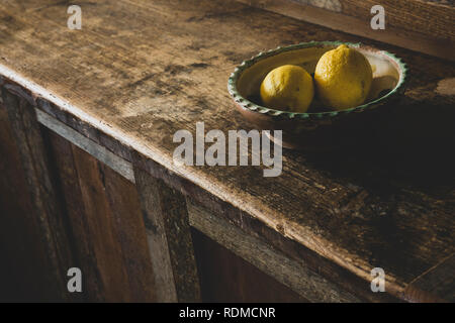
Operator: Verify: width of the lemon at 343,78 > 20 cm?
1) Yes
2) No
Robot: 2)
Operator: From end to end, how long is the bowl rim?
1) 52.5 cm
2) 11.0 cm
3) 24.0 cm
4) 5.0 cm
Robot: 3)
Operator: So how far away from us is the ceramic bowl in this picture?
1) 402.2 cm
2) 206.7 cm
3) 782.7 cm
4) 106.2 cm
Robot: 4)
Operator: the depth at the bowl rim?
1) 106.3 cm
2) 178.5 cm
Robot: 1)
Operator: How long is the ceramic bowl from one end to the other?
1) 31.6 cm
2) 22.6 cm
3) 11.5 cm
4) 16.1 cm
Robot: 2)
